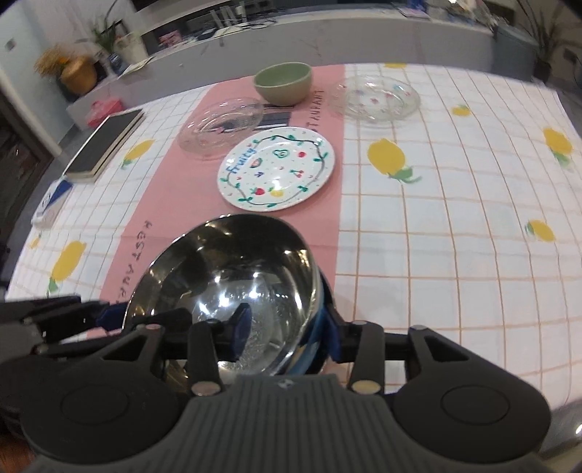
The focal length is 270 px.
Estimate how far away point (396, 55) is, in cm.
112.0
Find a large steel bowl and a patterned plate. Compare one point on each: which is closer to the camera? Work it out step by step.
Large steel bowl: pixel (233, 260), depth ≈ 17.3 cm
Patterned plate: pixel (277, 168), depth ≈ 33.1 cm
Compare the depths: 17.3 < 33.1
Closer to the camera: large steel bowl
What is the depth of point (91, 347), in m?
0.098
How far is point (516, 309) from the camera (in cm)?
18.9
